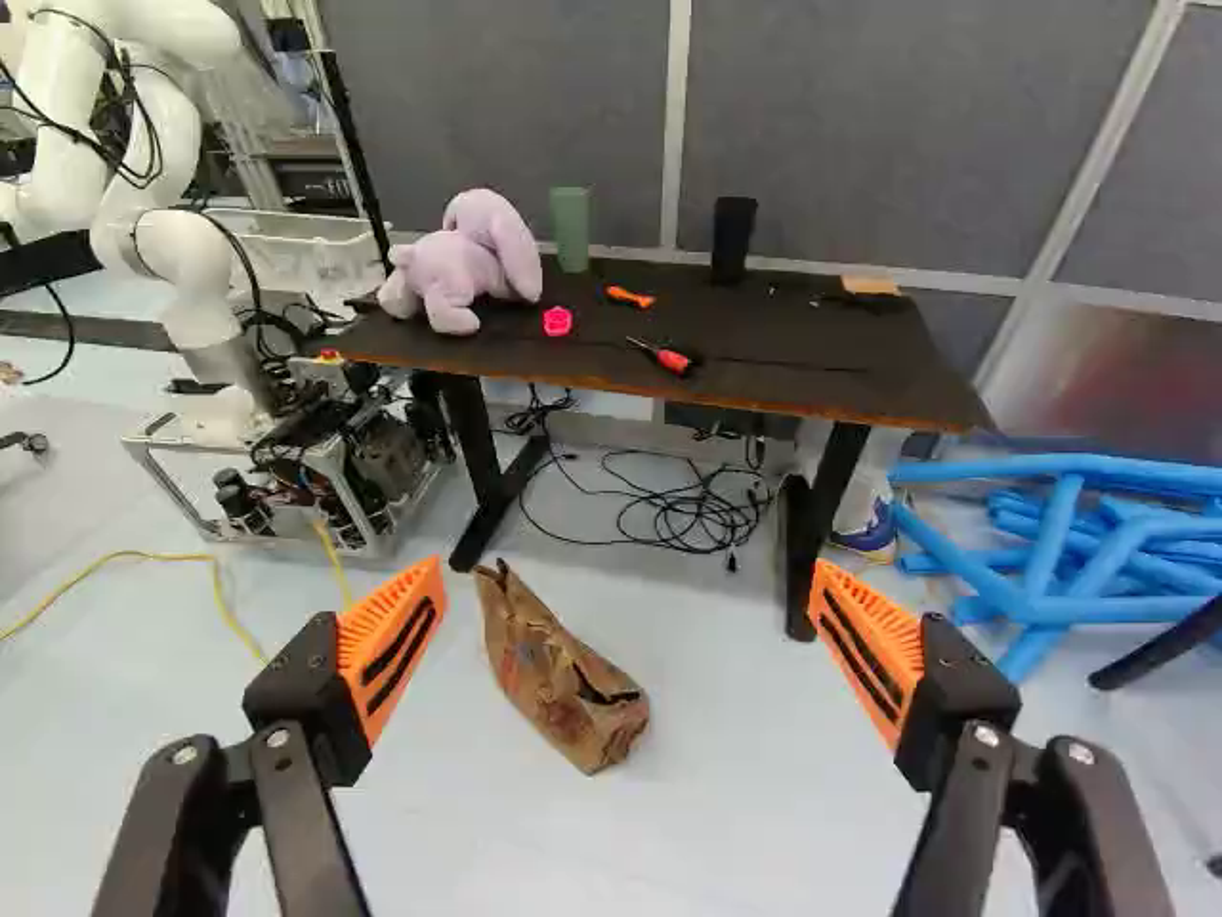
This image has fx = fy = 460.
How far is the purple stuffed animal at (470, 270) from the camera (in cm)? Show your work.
Physical span: about 24.3 cm
Edges: (424, 310), (526, 223)
Span in the image = sqrt((526 - 424)^2 + (310 - 223)^2) = 134 px
Distance = focal length * physical span / span in the image = 460 * 24.3 / 134 = 83.4 cm
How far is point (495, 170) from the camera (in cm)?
115.7
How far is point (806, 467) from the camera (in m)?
1.380
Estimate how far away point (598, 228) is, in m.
1.172
